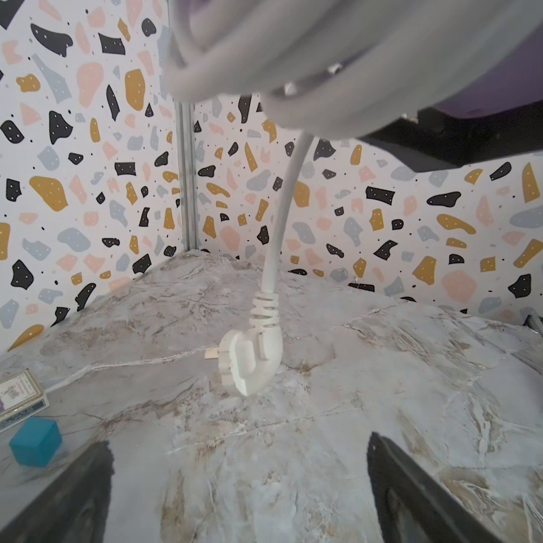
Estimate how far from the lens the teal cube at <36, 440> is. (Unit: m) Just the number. 0.289
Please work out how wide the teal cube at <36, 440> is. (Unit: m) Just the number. 0.040
